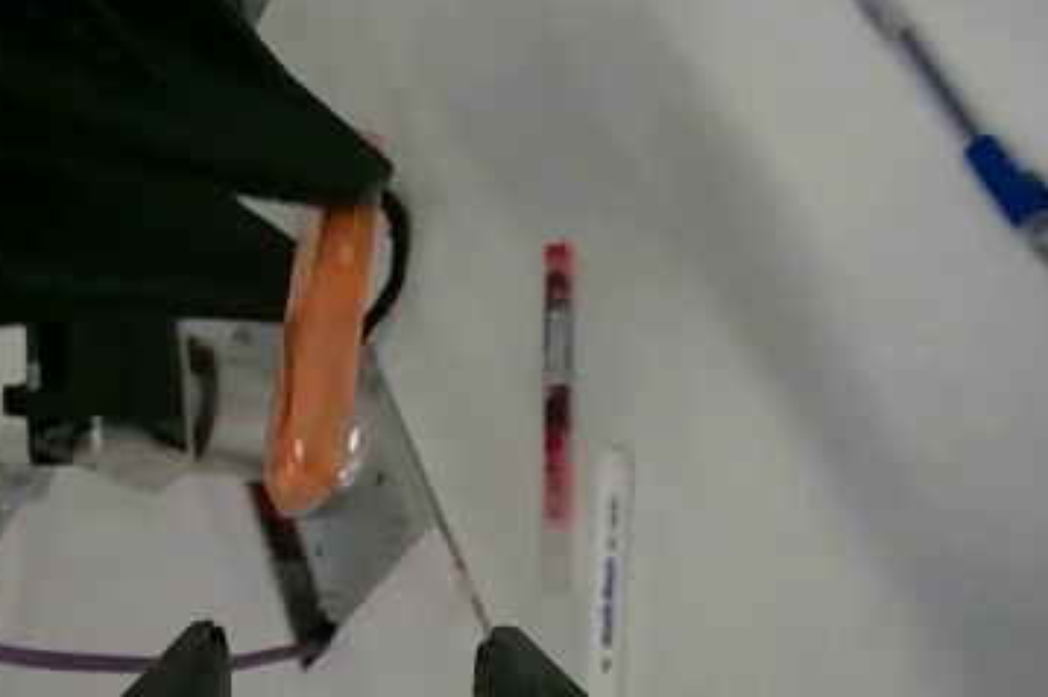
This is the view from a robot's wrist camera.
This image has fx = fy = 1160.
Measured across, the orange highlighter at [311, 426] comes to 0.5 inches.
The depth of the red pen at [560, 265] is 18.3 inches.
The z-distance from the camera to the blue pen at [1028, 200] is 12.3 inches.
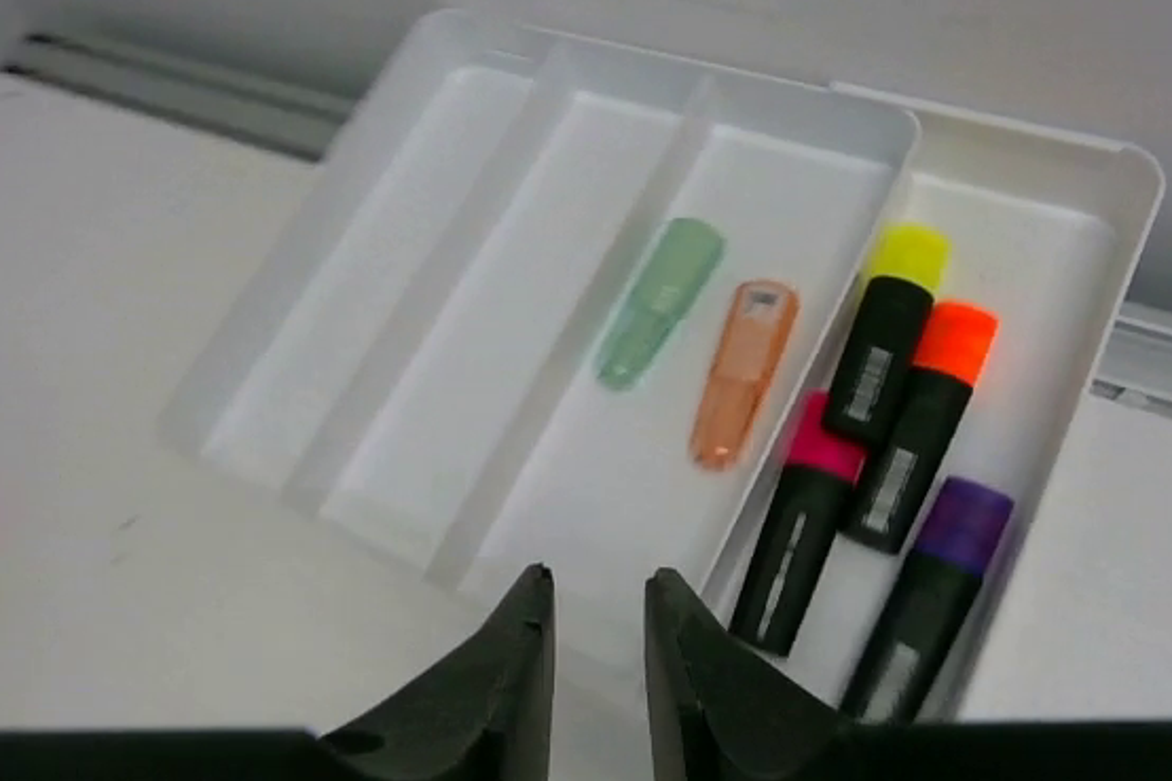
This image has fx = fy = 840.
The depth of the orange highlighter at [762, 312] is 13.7 inches.
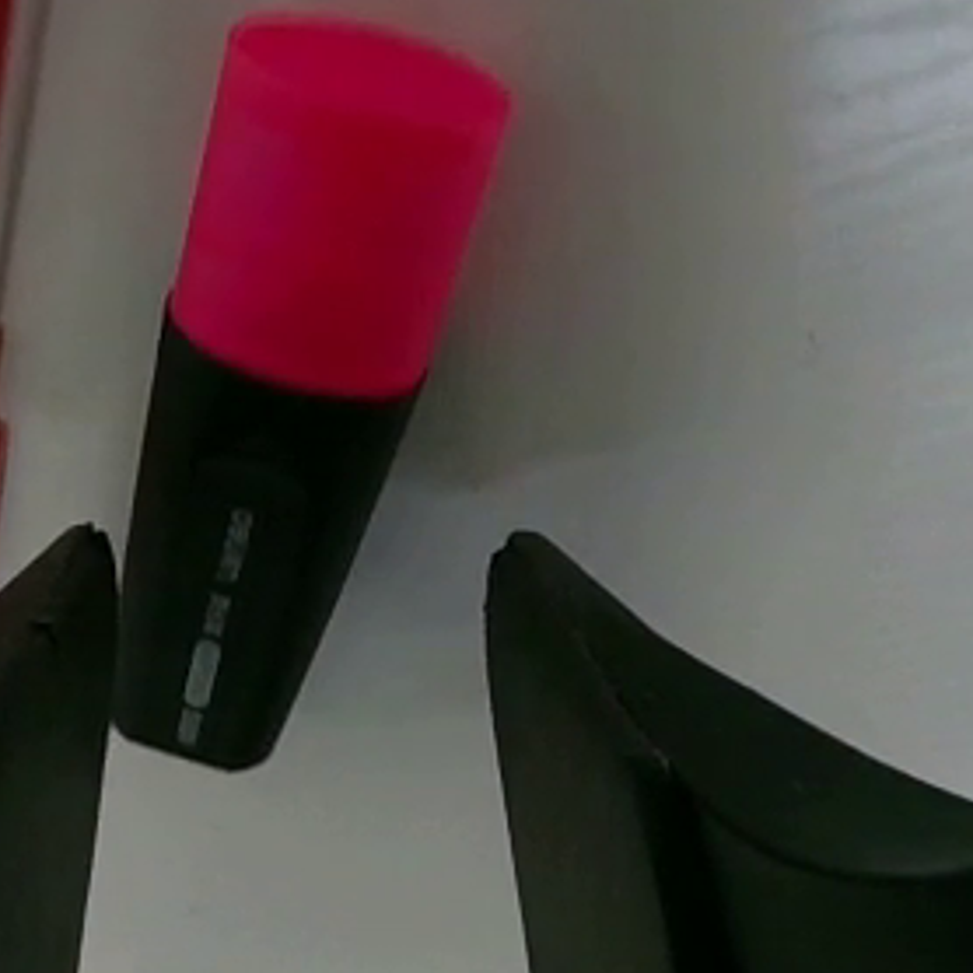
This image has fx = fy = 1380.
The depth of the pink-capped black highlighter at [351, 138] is 4.7 inches.
